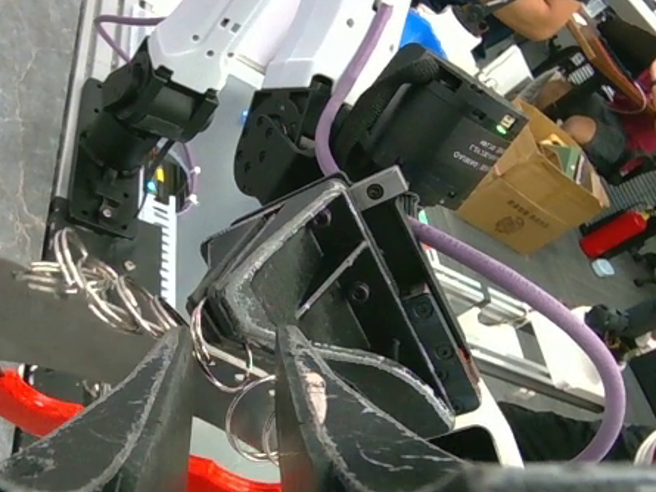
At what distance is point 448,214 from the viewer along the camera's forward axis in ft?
10.371

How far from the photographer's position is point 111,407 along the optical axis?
3.58 inches

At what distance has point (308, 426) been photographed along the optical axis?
87 mm

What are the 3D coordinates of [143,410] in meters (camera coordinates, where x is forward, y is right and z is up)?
(0.089, -0.027, -0.024)

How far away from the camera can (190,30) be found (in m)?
0.500

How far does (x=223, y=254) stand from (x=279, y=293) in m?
0.027

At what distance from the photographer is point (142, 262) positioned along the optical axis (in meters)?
0.589

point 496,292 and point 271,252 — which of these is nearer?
point 271,252

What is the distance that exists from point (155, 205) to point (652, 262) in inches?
166.29

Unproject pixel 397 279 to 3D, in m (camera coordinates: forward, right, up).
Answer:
(0.243, 0.025, -0.012)

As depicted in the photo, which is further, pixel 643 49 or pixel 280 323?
pixel 643 49

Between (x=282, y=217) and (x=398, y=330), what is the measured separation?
0.064 m

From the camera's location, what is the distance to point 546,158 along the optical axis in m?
3.024

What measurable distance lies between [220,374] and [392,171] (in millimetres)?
100

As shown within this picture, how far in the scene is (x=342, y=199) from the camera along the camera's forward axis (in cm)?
21.6

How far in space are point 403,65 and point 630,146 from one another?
3674mm

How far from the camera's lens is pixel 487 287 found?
1.001m

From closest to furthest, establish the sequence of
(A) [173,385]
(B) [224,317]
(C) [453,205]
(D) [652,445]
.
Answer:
1. (A) [173,385]
2. (B) [224,317]
3. (C) [453,205]
4. (D) [652,445]

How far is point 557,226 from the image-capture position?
131.78 inches

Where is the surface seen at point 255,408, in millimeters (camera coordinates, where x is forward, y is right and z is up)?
(163, -19, -42)

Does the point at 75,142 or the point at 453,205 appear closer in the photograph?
the point at 453,205

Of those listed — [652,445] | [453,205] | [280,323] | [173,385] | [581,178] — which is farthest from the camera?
[581,178]

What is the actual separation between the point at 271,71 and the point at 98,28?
43.4cm
